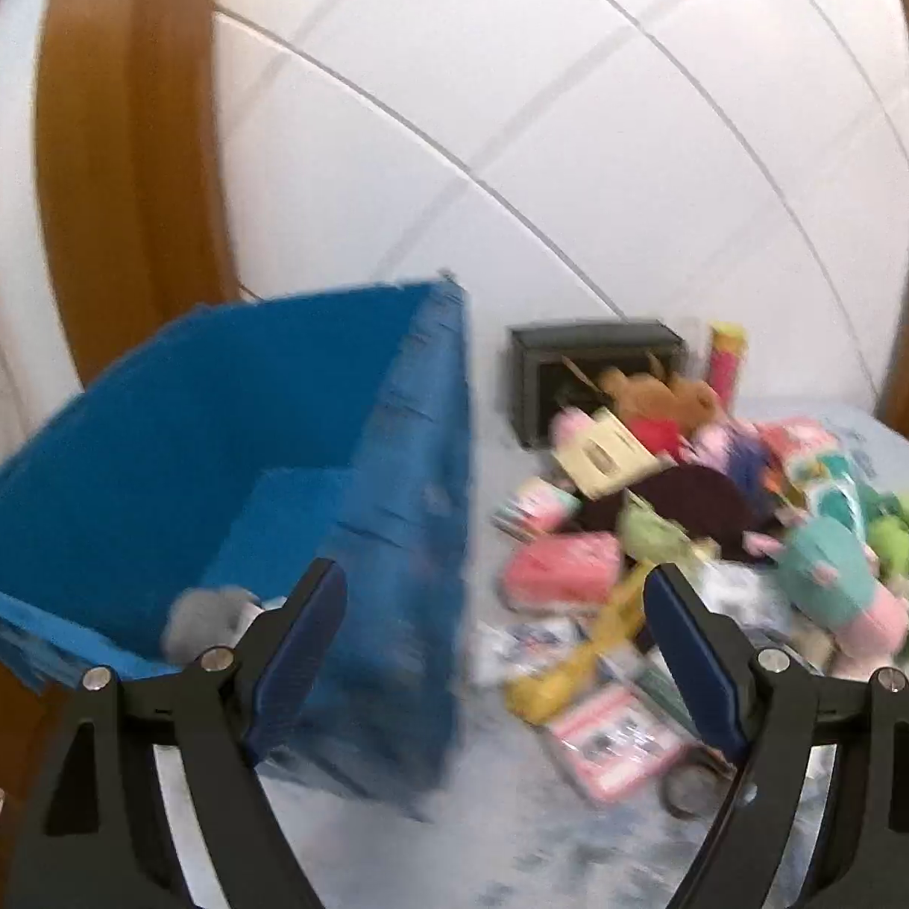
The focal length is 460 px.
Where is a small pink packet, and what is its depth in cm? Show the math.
Location: (556, 573)
Edge pixels: (503, 576), (620, 571)
Apparent size = √((620 − 503)² + (576 − 571)²) = 117 px
Actual size ≈ 12.0 cm
Distance = focal length × actual size / apparent size = 460 × 12.0 / 117 = 47.2 cm
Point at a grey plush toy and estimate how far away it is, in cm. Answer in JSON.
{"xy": [203, 617], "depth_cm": 40.6}
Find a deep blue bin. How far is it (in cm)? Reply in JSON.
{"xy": [262, 439], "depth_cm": 69.9}
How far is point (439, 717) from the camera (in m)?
0.25
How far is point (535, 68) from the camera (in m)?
0.56
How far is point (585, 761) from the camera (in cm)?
29.7
